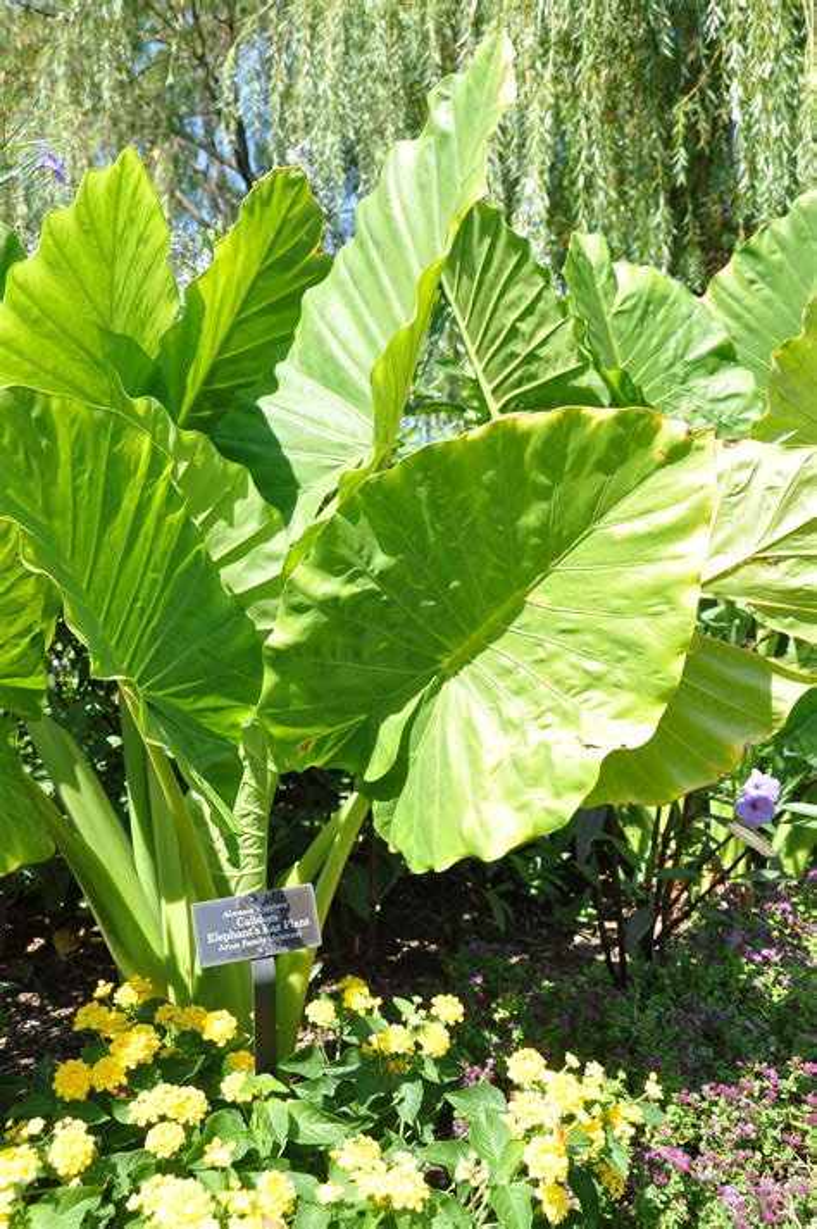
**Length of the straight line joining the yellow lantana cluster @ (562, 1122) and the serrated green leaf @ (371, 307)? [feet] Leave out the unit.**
3.0

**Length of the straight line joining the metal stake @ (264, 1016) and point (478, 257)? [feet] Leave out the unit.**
2.7

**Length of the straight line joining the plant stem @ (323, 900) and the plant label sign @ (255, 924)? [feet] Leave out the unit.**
0.7

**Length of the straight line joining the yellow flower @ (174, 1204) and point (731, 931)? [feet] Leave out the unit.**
3.3

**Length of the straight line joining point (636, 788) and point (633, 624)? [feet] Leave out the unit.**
1.0

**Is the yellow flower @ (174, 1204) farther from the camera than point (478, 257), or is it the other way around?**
point (478, 257)

